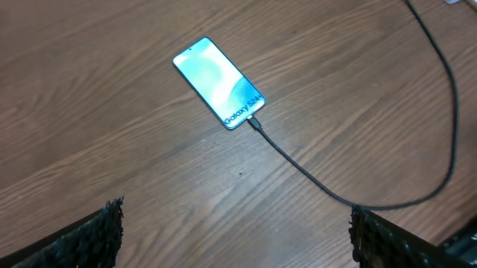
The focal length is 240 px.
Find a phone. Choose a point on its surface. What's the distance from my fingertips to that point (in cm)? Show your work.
Where the fingertips would meet: pixel (236, 220), depth ~ 9.5 cm
Phone: pixel (234, 100), depth ~ 37.4 cm
Ahead = object depth - fingertip depth = 37.4 - 9.5 = 27.9 cm
Right of the fingertips ~ -0.6 cm
Down from the fingertips ~ -8.7 cm
Distance = sqrt(ahead**2 + right**2 + down**2) = sqrt(27.9**2 + (-0.6)**2 + (-8.7)**2) = 29.2 cm
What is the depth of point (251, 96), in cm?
37.4
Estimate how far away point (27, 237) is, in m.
0.33
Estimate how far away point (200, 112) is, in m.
0.38
